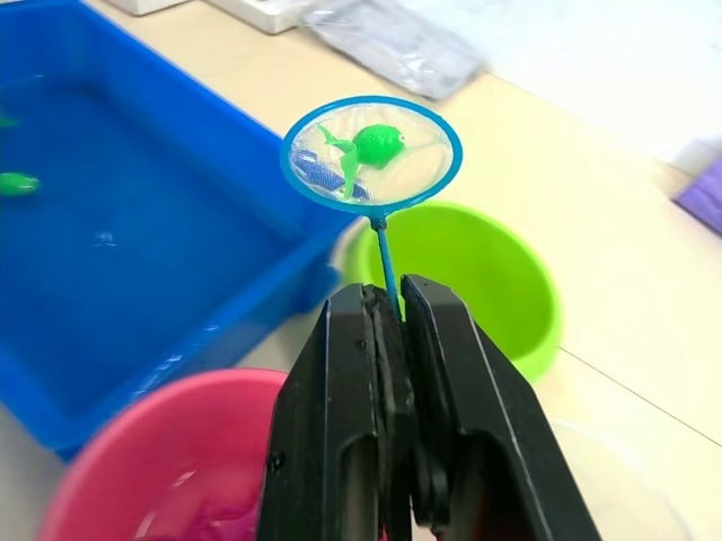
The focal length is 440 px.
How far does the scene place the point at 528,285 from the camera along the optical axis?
0.270 m

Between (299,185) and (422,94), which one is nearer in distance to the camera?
(299,185)

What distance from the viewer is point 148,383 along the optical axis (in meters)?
0.169

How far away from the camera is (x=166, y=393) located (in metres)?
0.161

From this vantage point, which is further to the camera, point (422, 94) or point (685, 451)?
point (422, 94)

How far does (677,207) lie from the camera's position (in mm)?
539

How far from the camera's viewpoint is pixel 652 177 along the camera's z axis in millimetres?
581

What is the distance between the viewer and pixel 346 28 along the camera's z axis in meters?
0.575

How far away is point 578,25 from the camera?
59.7cm

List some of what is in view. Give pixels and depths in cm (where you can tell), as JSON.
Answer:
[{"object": "green fish", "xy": [377, 143], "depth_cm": 18.1}, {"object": "green bucket", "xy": [475, 274]}]

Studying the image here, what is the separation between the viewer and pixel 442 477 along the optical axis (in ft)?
0.199

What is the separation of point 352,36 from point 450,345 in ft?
1.933

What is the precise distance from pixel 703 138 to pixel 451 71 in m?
0.361

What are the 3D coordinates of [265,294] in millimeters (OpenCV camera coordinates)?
(-47, 14, 216)

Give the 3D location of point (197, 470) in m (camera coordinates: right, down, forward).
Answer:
(-0.074, 0.092, 0.196)

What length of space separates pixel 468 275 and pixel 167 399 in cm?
19.7

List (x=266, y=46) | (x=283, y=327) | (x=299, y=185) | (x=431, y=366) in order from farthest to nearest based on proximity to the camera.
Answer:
1. (x=266, y=46)
2. (x=283, y=327)
3. (x=299, y=185)
4. (x=431, y=366)

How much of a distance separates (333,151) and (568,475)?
150mm
